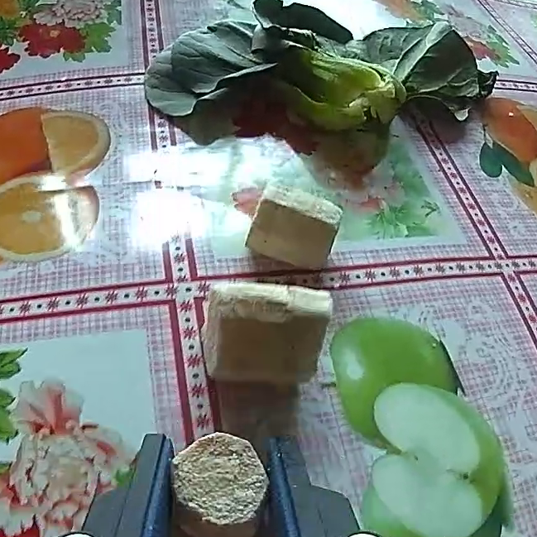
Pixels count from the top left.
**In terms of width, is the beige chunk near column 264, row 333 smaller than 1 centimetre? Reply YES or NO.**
NO

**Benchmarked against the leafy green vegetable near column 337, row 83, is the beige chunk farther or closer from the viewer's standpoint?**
Closer

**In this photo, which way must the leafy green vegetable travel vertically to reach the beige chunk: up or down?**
Down

